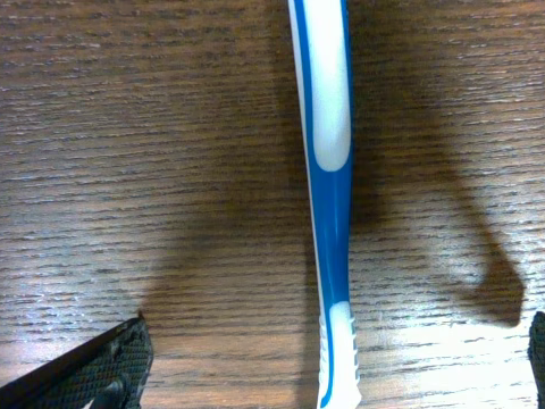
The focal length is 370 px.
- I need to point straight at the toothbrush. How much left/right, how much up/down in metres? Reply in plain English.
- The end effector points straight at the toothbrush after shifting 0.001m to the left and 0.074m up.
